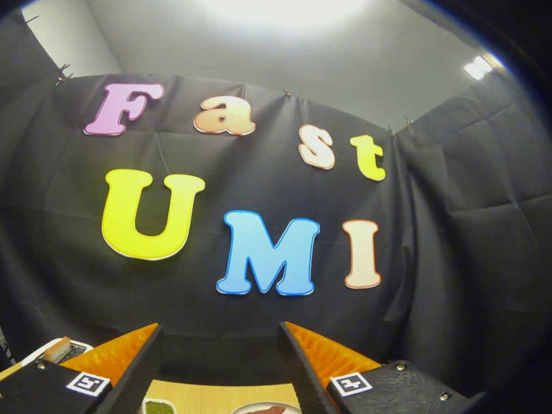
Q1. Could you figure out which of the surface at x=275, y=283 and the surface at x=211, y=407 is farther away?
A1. The surface at x=275, y=283

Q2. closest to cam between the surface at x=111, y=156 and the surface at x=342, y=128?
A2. The surface at x=111, y=156

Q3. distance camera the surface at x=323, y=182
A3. 87.8 centimeters

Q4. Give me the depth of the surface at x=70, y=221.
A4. 48.7 centimeters

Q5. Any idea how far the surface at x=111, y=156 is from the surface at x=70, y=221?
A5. 27.1 centimeters

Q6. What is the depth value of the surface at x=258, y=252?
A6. 69.0 centimeters

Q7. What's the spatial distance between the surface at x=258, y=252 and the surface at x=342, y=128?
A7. 79.1 centimeters

